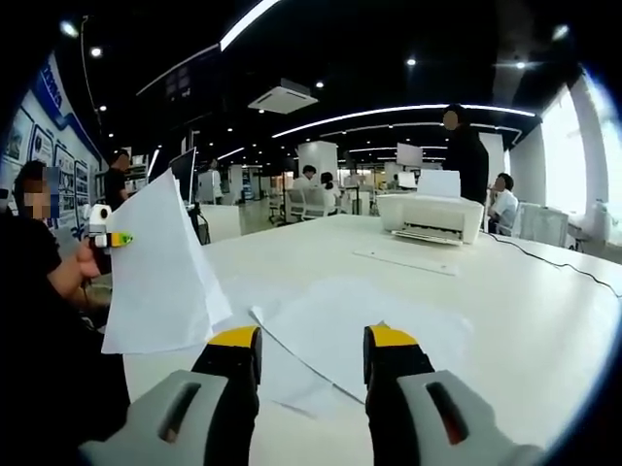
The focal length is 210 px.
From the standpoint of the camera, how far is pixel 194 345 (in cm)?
20.8

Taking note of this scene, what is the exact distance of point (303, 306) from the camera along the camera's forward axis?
317mm

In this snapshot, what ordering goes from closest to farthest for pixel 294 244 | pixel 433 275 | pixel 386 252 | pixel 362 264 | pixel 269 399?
pixel 269 399 < pixel 433 275 < pixel 362 264 < pixel 386 252 < pixel 294 244

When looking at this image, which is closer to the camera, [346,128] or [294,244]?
[294,244]

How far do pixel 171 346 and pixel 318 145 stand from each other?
5530mm

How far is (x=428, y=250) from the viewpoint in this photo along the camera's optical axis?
0.55 meters

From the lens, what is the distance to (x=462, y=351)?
0.562ft

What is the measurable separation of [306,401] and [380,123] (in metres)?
5.63

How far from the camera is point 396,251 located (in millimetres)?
561

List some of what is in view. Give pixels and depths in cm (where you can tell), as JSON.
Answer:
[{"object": "table", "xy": [544, 311]}, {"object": "white printer", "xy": [428, 218], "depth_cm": 68.2}, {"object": "cable", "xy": [594, 278]}, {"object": "single sheet", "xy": [389, 299], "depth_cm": 32.2}, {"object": "scattered sheets", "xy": [350, 325], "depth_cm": 26.2}]

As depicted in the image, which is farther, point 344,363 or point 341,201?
point 341,201

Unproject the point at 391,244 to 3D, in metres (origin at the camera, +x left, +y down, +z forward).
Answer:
(-0.258, 0.027, 0.634)

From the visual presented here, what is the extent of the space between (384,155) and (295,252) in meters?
5.55

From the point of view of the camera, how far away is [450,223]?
24.65 inches

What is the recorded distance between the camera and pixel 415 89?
8.875 ft

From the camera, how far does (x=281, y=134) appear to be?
4866 mm

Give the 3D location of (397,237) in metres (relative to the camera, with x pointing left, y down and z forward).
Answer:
(-0.323, 0.006, 0.723)

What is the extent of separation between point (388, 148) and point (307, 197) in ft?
10.95
